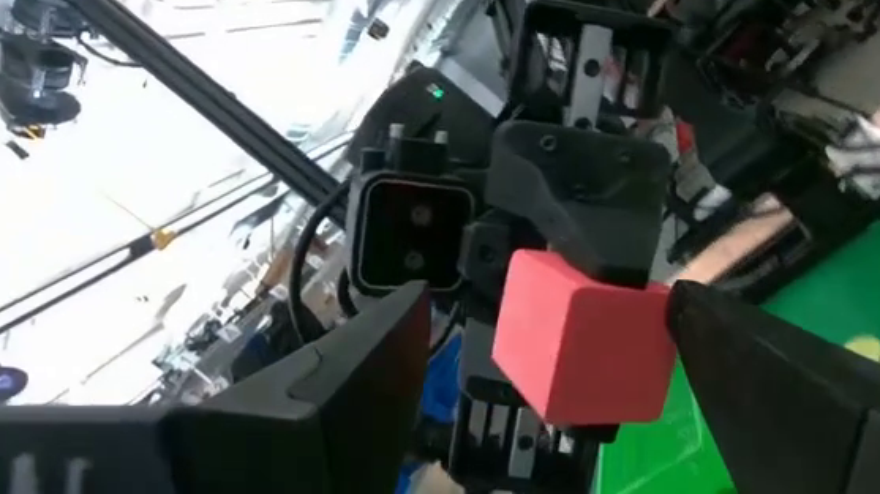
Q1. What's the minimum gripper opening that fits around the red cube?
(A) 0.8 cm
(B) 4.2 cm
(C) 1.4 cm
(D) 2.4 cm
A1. B

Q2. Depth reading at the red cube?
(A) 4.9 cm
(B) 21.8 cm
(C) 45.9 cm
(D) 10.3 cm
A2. D

